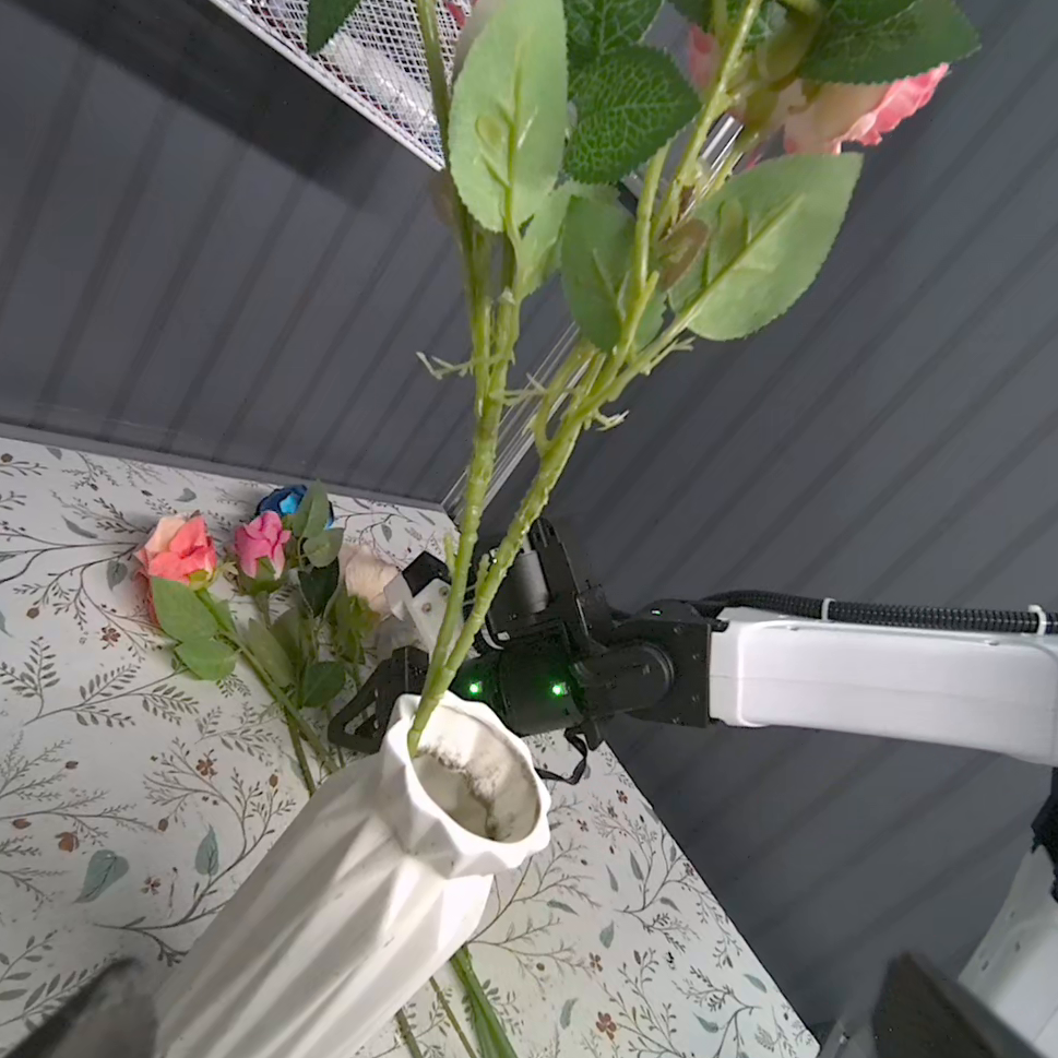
1. If two balls were rolled at equal speed straight from the camera, one to the leaf at (780, 205) and one to the pale rose at (176, 551), which object would be hit first, the pale rose at (176, 551) or the leaf at (780, 205)? Answer in JSON.
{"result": "the leaf"}
2. In image coordinates where x increases rightward, what sign, negative or positive, does the horizontal displacement from the pale rose at (176, 551) to the leaf at (780, 205) have? Answer in JSON.
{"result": "positive"}
3. If an ultrasonic sensor beside the lens pinged both, which echo would return first: the pale rose at (176, 551) or the leaf at (780, 205)? Answer in JSON.
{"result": "the leaf"}
4. Suppose the leaf at (780, 205) gets bumped rightward in the photo. Does that move it toward the centre? Answer in JSON.
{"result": "no"}
5. Seen from the camera, is the motion right or left when the hand shifts sideways from where the white vase at (357, 906) is to where the pale rose at (176, 551) is? Answer in JSON.
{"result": "left"}
6. In image coordinates where y increases downward, which object has the smaller y value: the white vase at (357, 906) or the leaf at (780, 205)? Answer in JSON.
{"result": "the leaf"}
